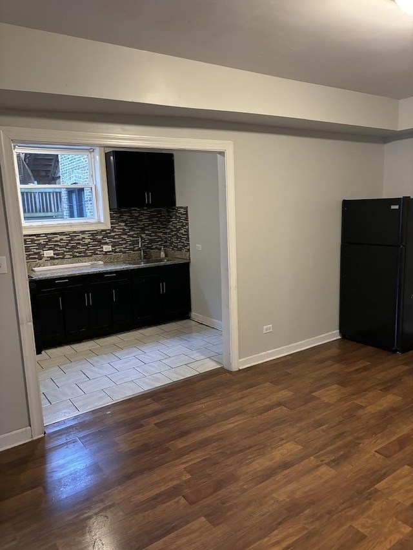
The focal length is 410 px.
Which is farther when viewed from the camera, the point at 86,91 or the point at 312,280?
the point at 312,280

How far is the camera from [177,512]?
7.16ft

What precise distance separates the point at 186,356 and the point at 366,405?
1.93m

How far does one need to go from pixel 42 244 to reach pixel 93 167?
1279 mm

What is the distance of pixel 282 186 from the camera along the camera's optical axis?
413 cm

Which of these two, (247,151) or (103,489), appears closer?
(103,489)

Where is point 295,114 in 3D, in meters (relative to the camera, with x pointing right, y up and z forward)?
(0.78, 1.41, 3.58)

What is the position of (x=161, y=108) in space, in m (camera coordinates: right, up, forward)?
(-0.33, 1.22, 2.98)

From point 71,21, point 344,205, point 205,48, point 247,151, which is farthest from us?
point 344,205

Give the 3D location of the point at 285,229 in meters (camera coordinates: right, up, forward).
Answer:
(0.82, 0.48, 4.22)

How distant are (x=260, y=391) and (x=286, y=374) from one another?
17.9 inches

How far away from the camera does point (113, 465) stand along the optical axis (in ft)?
8.60

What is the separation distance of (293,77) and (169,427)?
3.01 meters

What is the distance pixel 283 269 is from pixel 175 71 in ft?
7.28

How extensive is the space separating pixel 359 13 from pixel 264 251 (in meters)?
2.22

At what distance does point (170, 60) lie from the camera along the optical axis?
2.85 m

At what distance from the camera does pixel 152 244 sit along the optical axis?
618cm

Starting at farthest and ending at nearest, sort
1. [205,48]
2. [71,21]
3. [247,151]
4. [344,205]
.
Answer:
[344,205]
[247,151]
[205,48]
[71,21]

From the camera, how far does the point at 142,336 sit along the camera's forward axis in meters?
5.23

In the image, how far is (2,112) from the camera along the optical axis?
2686 millimetres

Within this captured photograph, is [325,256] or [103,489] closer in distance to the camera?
[103,489]

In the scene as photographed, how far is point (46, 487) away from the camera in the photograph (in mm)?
2434

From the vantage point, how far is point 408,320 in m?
4.27
